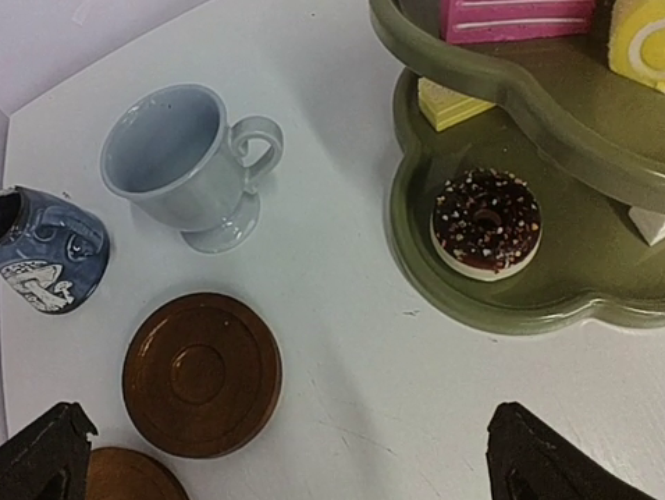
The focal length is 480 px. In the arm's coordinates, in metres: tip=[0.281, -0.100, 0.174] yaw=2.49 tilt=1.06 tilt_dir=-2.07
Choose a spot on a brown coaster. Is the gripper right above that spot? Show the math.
Brown coaster: pixel (201, 373)
Where the gripper would land: (371, 461)
Offset right in the picture ≈ -0.104 m
Offset up in the picture ≈ 0.056 m
Picture right, in the arm's axes = (cos(yaw), sin(yaw)) = (cos(2.49), sin(2.49)) = (-0.795, 0.606)
Picture up, in the arm's axes = (-sin(yaw), cos(yaw)) = (-0.606, -0.795)
Move = offset right · picture right + offset up · picture up = -0.104 · (-0.795, 0.606) + 0.056 · (-0.606, -0.795) = (0.049, -0.108) m
Goal = tip + move = (0.281, -0.100) + (0.049, -0.108) = (0.330, -0.208) m
Length of the move = √(0.049² + (-0.108)²) = 0.119 m
Lined up (within 0.02 m)? 0.119 ≥ 0.02, so no
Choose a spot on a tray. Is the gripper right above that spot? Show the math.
Tray: pixel (593, 269)
Where the gripper would land: (371, 461)
Offset right in the picture ≈ 0.145 m
Offset up in the picture ≈ 0.092 m
Picture right, in the arm's axes = (cos(yaw), sin(yaw)) = (cos(2.49), sin(2.49)) = (-0.795, 0.606)
Picture up, in the arm's axes = (-sin(yaw), cos(yaw)) = (-0.606, -0.795)
Move = offset right · picture right + offset up · picture up = 0.145 · (-0.795, 0.606) + 0.092 · (-0.606, -0.795) = (-0.171, 0.015) m
Goal = tip + move = (0.281, -0.100) + (-0.171, 0.015) = (0.110, -0.085) m
Length of the move = √((-0.171)² + 0.015²) = 0.172 m
Lined up (within 0.02 m)? 0.172 ≥ 0.02, so no
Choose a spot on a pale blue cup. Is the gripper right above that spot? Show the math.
Pale blue cup: pixel (173, 155)
Where the gripper would land: (371, 461)
Offset right in the picture ≈ -0.120 m
Offset up in the picture ≈ 0.198 m
Picture right, in the arm's axes = (cos(yaw), sin(yaw)) = (cos(2.49), sin(2.49)) = (-0.795, 0.606)
Picture up, in the arm's axes = (-sin(yaw), cos(yaw)) = (-0.606, -0.795)
Move = offset right · picture right + offset up · picture up = -0.120 · (-0.795, 0.606) + 0.198 · (-0.606, -0.795) = (-0.025, -0.230) m
Goal = tip + move = (0.281, -0.100) + (-0.025, -0.230) = (0.256, -0.330) m
Length of the move = √((-0.025)² + (-0.230)²) = 0.231 m
Lined up (within 0.02 m)? 0.231 ≥ 0.02, so no
